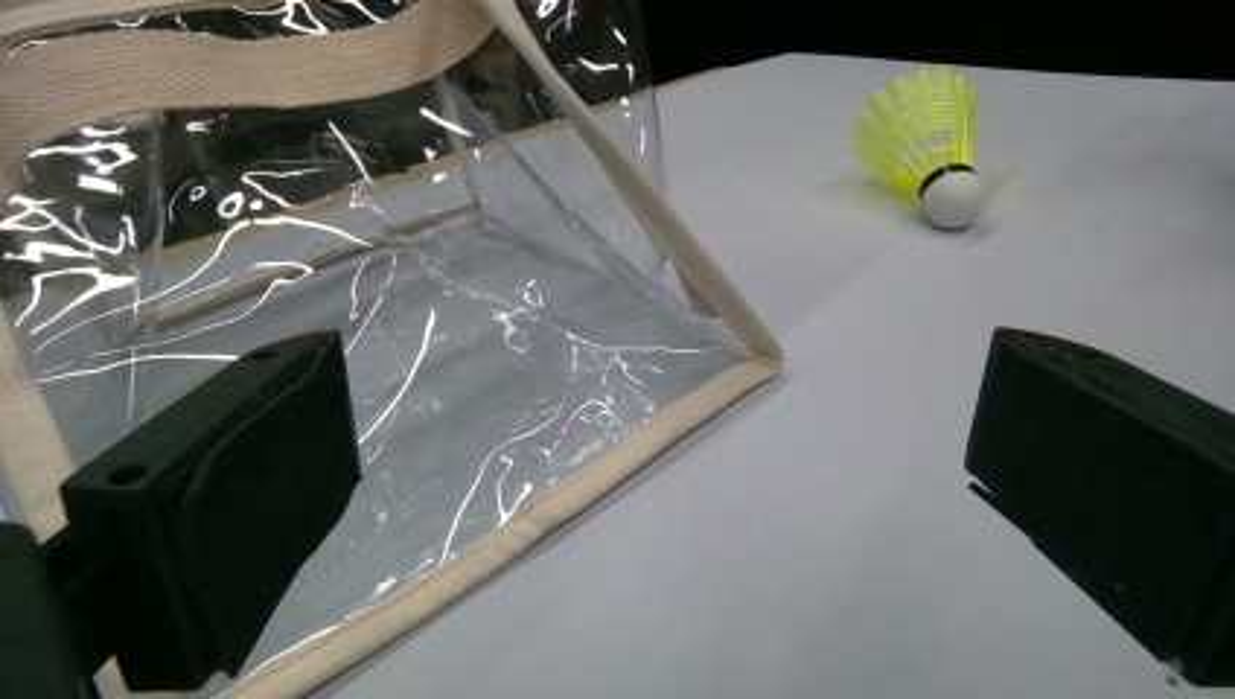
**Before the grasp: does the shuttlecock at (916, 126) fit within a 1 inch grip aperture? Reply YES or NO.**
NO

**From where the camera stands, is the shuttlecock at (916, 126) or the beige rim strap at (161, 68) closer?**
the beige rim strap

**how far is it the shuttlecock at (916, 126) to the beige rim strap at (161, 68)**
12.3 inches

